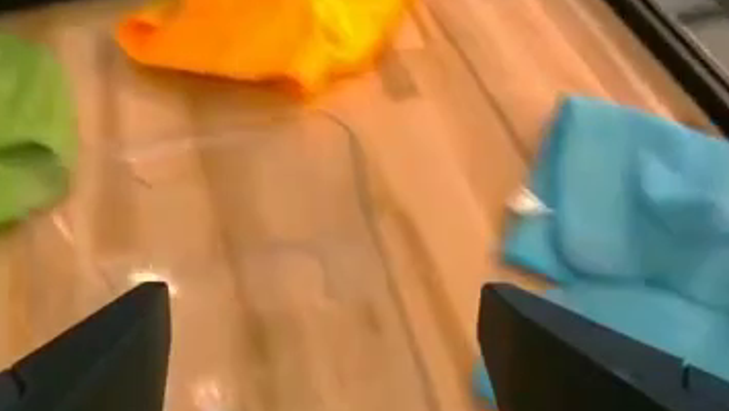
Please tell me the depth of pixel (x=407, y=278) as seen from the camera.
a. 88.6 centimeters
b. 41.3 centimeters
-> b.
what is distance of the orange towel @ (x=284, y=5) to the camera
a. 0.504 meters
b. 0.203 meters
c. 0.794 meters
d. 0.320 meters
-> a.
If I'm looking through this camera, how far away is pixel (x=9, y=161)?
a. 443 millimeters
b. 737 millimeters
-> a.
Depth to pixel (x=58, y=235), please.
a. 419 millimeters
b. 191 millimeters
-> a.
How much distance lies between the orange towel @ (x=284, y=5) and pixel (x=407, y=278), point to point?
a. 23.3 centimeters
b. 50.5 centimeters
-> a.
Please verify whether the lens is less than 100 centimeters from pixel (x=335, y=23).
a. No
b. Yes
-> b.
